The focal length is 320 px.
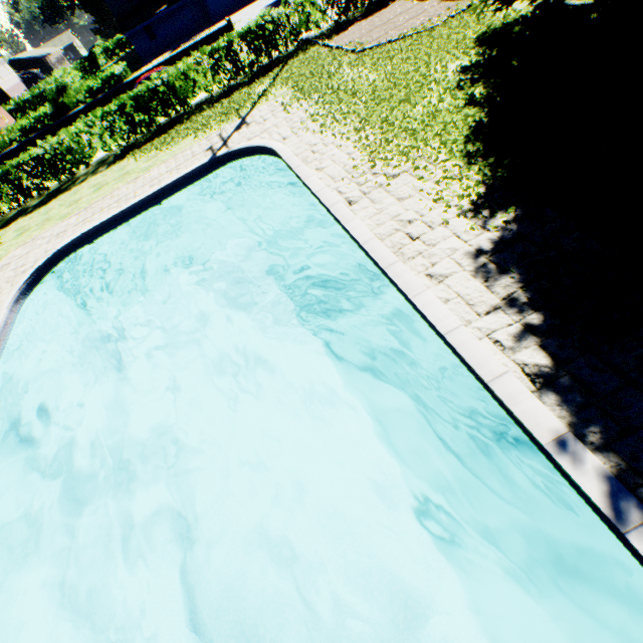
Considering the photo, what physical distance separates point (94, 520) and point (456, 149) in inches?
462

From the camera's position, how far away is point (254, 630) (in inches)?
203

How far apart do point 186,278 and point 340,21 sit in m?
15.5

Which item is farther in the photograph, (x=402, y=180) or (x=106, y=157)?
(x=106, y=157)

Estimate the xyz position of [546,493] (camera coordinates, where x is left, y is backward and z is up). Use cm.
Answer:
(-289, -414, -222)

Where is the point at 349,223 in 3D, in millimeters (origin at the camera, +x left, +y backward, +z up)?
(-566, -6582, 2005)

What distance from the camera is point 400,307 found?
20.0ft

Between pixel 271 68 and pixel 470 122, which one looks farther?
pixel 271 68

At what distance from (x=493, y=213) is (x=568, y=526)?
4.63 metres

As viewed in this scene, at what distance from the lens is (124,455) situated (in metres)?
8.45

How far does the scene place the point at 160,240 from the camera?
12.8 meters

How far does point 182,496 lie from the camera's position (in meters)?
7.11

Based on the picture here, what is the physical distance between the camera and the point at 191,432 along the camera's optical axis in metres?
8.12

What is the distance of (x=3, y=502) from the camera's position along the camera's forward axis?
7.36 metres

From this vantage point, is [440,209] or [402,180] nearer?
[440,209]

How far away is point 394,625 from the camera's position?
4.62m

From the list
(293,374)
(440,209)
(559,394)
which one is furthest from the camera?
(293,374)

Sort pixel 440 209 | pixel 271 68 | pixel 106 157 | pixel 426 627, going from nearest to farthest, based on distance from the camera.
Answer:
pixel 426 627 < pixel 440 209 < pixel 271 68 < pixel 106 157

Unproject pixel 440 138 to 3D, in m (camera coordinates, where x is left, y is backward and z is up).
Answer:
(-2.72, -7.34, 4.18)

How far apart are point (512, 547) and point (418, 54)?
13450mm

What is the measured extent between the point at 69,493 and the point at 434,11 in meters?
20.5

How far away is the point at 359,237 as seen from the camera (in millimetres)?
6219

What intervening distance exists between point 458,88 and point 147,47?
49553 millimetres
